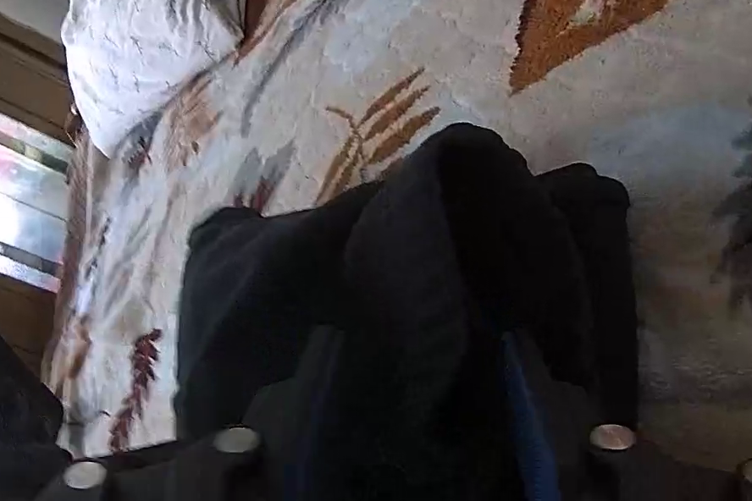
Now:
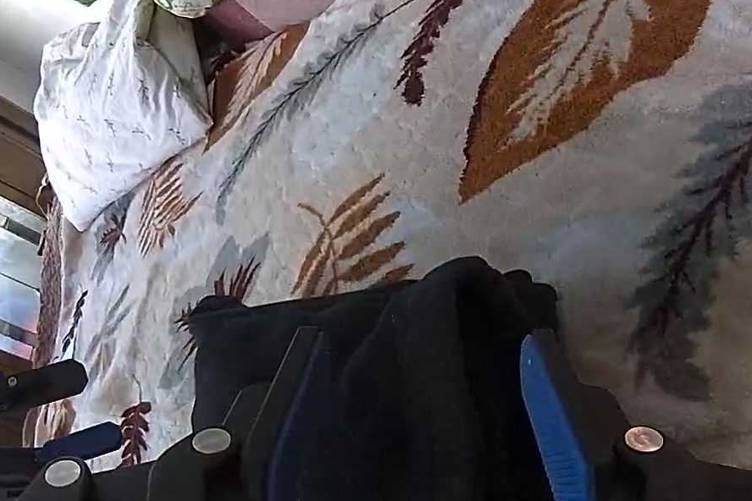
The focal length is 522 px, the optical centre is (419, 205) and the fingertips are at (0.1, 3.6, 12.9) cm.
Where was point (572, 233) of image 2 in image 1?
[648, 127]
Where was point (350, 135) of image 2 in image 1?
[387, 32]
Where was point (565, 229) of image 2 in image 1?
[639, 122]
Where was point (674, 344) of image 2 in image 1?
out of view
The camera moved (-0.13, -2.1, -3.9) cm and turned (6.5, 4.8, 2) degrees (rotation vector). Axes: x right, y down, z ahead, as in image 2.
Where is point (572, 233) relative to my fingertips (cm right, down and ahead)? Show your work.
In image 1: (648, 127)
Lens distortion: too large to triangulate
Depth by eye ≈ 20.3 cm
Right of the camera ≈ 6.2 cm
Down from the camera ≈ 1.1 cm
Offset = (right, down, depth) − fingertips = (6.2, 1.1, 20.3) − (0.1, 3.6, 12.9) = (6.1, -2.5, 7.4) cm
Would the fingertips close on that exact spot? no
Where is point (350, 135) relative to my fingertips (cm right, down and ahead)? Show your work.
In image 1: (387, 32)
Lens distortion: too large to triangulate
Depth by eye ≈ 34.1 cm
Right of the camera = (x − centre x) × depth / focal length = (350 − 419) × 34.1 / 522 = -4.5 cm
Down from the camera = (y − centre y) × depth / focal length = (135 − 205) × 34.1 / 522 = -4.6 cm
Offset = (right, down, depth) − fingertips = (-4.5, -4.6, 34.1) − (0.1, 3.6, 12.9) = (-4.6, -8.2, 21.2) cm
Would the fingertips close on that exact spot? no
